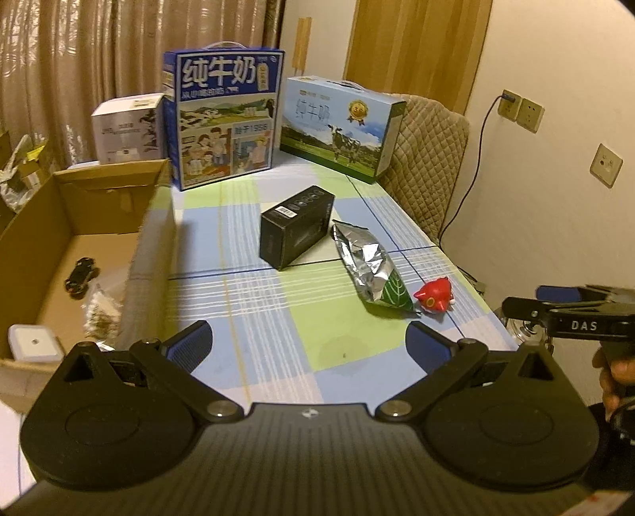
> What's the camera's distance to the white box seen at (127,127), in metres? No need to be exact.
0.44 m
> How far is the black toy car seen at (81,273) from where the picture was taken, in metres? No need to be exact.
0.33 m
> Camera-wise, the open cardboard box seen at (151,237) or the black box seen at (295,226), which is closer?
the open cardboard box
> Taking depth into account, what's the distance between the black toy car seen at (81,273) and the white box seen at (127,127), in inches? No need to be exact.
11 in
